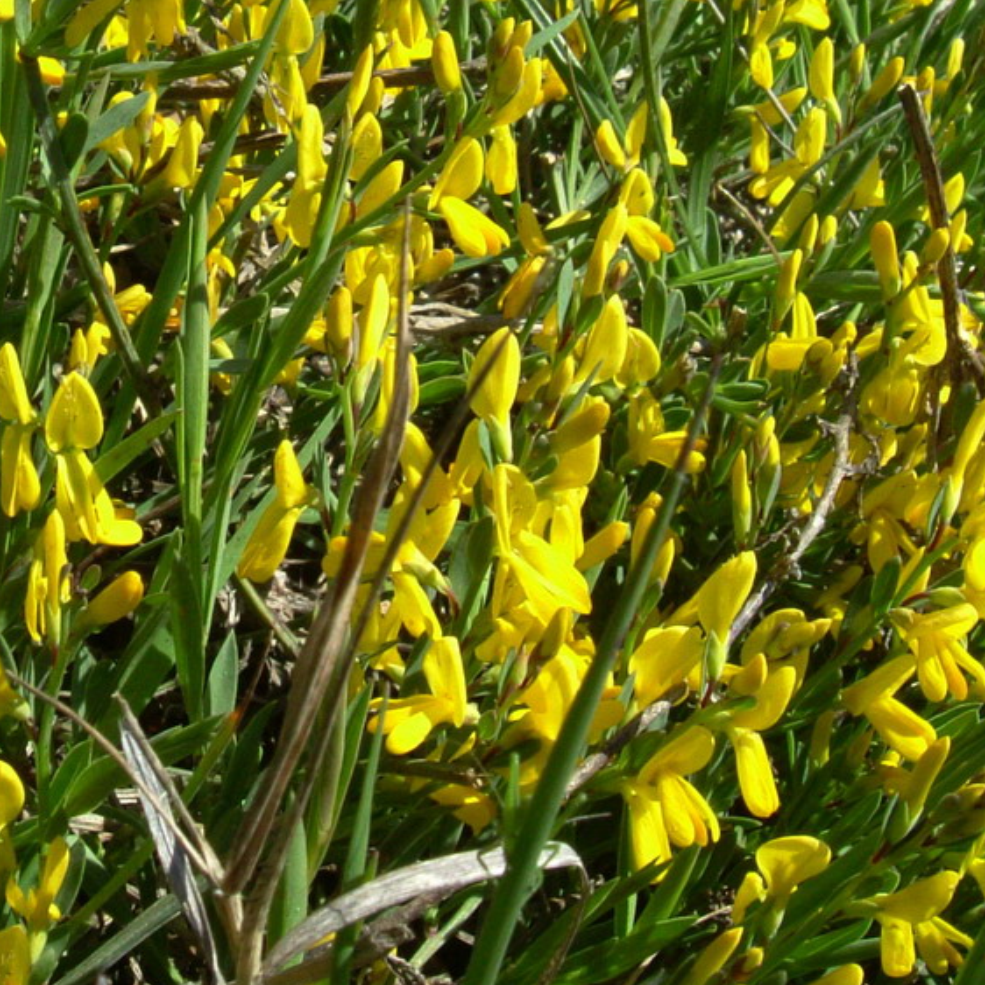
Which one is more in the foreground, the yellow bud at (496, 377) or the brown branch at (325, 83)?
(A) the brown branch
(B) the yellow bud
B

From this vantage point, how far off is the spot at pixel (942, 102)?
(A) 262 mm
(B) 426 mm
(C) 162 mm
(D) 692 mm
B

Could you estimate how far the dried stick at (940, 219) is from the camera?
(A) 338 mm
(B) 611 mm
A

